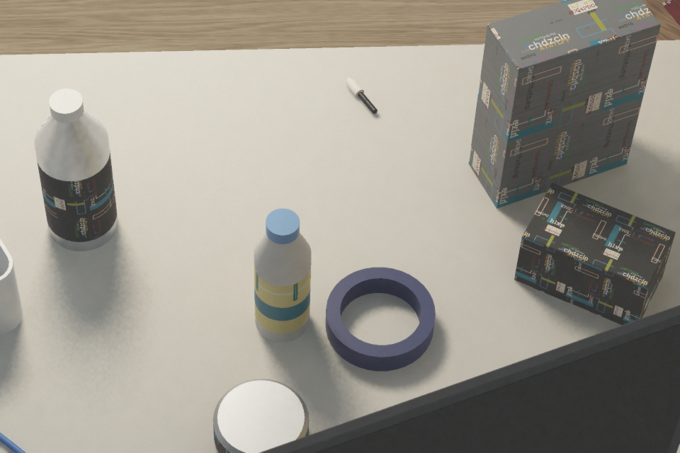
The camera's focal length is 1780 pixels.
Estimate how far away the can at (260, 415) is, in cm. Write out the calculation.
True size ≈ 8.4 cm
Edge pixels: (213, 415), (308, 415)
Size in the image = 308 − 213 = 95 px
Depth = focal length × true size ÷ size in the image = 1780 × 8.4 ÷ 95 = 157.4 cm
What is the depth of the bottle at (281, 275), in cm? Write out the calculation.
True size ≈ 5.0 cm
Edge pixels: (254, 275), (310, 275)
Size in the image = 310 − 254 = 56 px
Depth = focal length × true size ÷ size in the image = 1780 × 5.0 ÷ 56 = 158.9 cm
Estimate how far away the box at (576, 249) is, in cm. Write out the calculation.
True size ≈ 13.7 cm
Edge pixels: (525, 229), (659, 282)
Size in the image = √((659 − 525)² + (282 − 229)²) = 144 px
Depth = focal length × true size ÷ size in the image = 1780 × 13.7 ÷ 144 = 169.3 cm
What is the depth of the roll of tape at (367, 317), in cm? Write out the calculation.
True size ≈ 10.1 cm
Edge pixels: (326, 312), (433, 325)
Size in the image = √((433 − 326)² + (325 − 312)²) = 108 px
Depth = focal length × true size ÷ size in the image = 1780 × 10.1 ÷ 108 = 166.5 cm
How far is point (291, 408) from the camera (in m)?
1.582
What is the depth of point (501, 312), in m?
1.695
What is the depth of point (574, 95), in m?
1.677
